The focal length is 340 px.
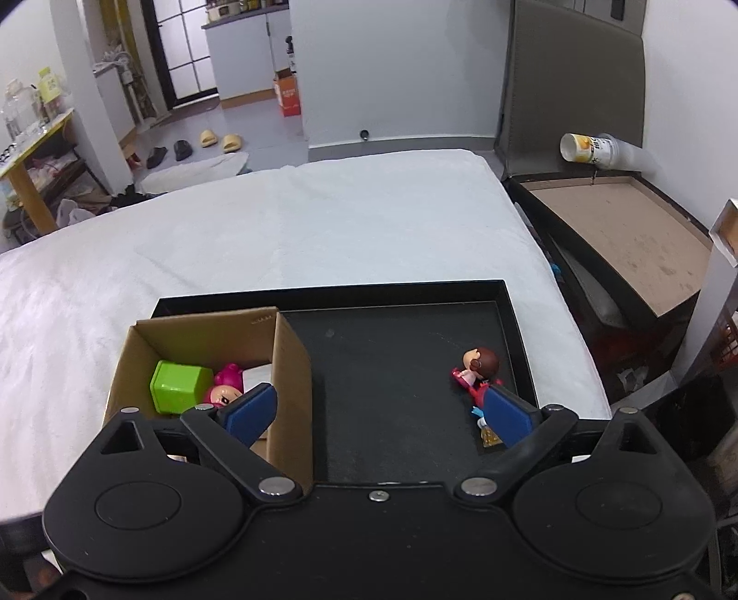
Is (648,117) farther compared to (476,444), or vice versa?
(648,117)

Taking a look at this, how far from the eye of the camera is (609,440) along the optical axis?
6.5 cm

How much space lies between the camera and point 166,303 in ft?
1.122

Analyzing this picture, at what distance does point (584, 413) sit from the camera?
0.262 meters

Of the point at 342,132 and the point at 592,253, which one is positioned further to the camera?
the point at 342,132

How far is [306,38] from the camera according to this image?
100.0 cm

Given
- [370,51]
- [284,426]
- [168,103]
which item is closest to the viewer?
[284,426]

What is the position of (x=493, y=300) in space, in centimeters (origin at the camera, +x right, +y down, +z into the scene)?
(11.8, -0.6, 34.6)

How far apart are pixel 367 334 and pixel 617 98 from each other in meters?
0.726

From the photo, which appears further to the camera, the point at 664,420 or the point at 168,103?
the point at 168,103

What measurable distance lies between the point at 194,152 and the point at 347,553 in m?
2.035

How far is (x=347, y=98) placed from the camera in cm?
121.8

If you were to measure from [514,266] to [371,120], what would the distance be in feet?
3.917

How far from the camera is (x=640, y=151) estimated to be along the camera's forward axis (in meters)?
0.535

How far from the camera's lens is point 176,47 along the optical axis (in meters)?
1.818

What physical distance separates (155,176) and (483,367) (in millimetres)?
1823

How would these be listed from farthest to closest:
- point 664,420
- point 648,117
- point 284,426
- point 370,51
1. point 370,51
2. point 648,117
3. point 664,420
4. point 284,426

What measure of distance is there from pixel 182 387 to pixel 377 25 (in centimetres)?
134.2

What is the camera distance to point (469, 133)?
53.63 inches

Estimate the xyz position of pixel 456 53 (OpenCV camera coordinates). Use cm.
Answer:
(30.5, -99.4, 107.0)

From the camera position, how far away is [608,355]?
1.612 feet

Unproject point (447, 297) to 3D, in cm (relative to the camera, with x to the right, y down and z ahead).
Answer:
(6.8, -0.8, 34.2)

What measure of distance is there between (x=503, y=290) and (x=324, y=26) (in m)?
1.257
